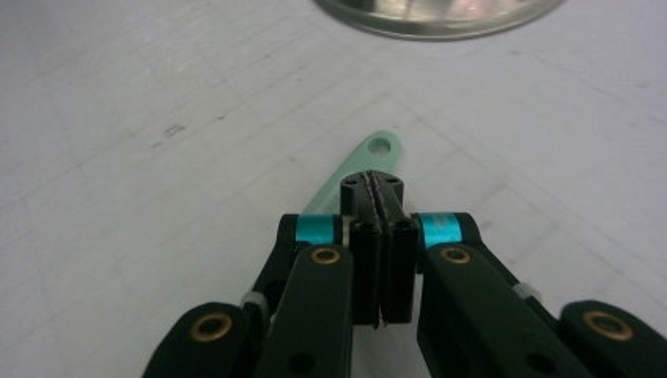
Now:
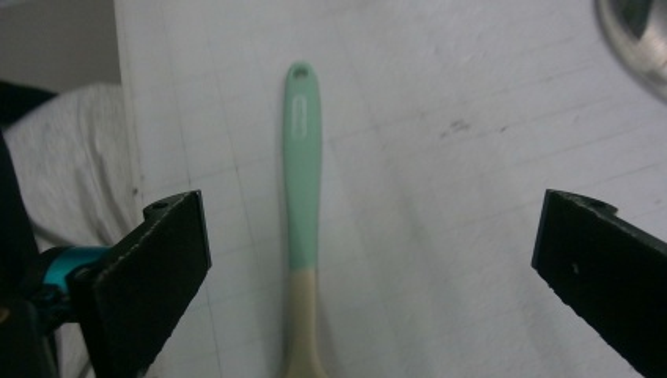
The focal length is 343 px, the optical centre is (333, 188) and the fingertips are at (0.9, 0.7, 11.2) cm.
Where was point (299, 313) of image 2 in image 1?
out of view
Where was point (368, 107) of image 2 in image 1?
[72, 149]
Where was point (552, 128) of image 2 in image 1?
[275, 96]
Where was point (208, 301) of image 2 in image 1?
out of view
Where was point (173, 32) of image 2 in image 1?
out of view
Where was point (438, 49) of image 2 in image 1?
[153, 69]
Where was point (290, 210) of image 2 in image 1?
out of view
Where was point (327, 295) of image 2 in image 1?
out of view
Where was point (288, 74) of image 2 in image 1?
out of view
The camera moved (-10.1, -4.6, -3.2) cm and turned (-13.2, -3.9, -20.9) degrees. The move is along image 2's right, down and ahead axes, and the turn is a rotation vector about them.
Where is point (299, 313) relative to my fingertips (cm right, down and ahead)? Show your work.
In image 1: out of view, so can't triangulate
Estimated depth: about 14.0 cm
Right of the camera = (x - centre x) * depth / focal length = (299 - 333) * 14.0 / 343 = -1.4 cm
Down from the camera = (y - centre y) * depth / focal length = (313 - 188) * 14.0 / 343 = 5.1 cm
Offset = (right, down, depth) - fingertips = (-1.4, 5.1, 14.0) - (0.9, 0.7, 11.2) = (-2.3, 4.4, 2.8) cm
Between the fingers? no
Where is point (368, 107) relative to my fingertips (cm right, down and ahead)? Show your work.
In image 1: (72, 149)
Lens distortion: small
Without the rotation = (72, 149) rotated by (13.2, 3.9, 20.9) degrees = (133, -22)
Parallax in x = 133 - 368 = -235 px
Pixels from centre = 133 - 333 = -200 px
Depth = (focal length * move right - pixels from centre * move ahead) / parallax = (343 * (-10.1) - (-200) * (-3.2)) / (-235) = (-3464.3 - 640) / (-235) = -4104.3 / (-235) = 17.5 cm
Right of the camera = (x - centre x) * depth / focal length = (368 - 333) * 17.5 / 343 = 1.8 cm
Down from the camera = (y - centre y) * depth / focal length = (107 - 188) * 17.5 / 343 = -4.1 cm
Offset = (right, down, depth) - fingertips = (1.8, -4.1, 17.5) - (0.9, 0.7, 11.2) = (0.9, -4.8, 6.3) cm
Between the fingers? no
